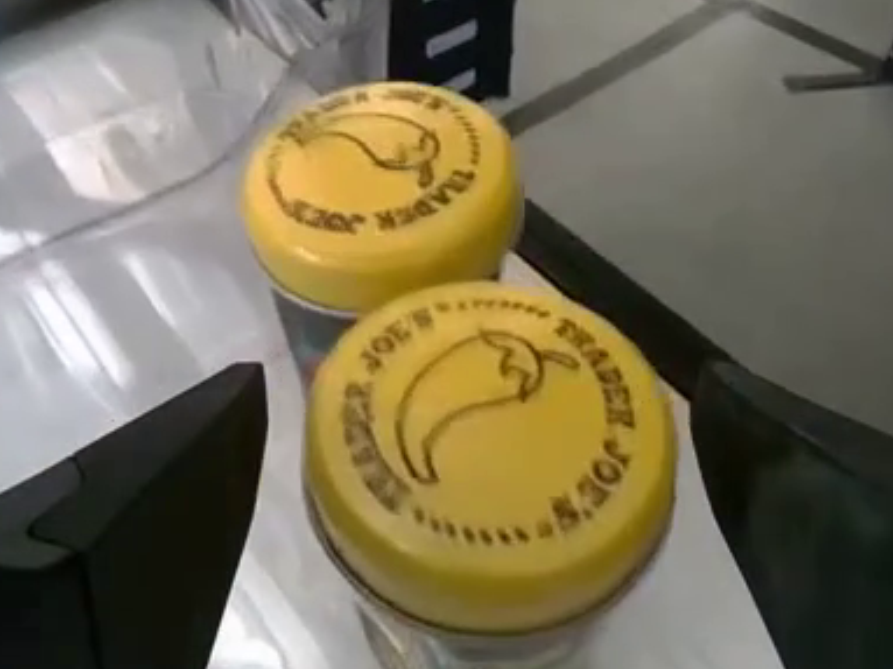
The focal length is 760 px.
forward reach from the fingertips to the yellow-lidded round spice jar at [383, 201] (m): 0.034
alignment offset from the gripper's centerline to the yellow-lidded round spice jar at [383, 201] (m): left 0.016; up 0.021
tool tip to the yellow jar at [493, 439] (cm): 1.9
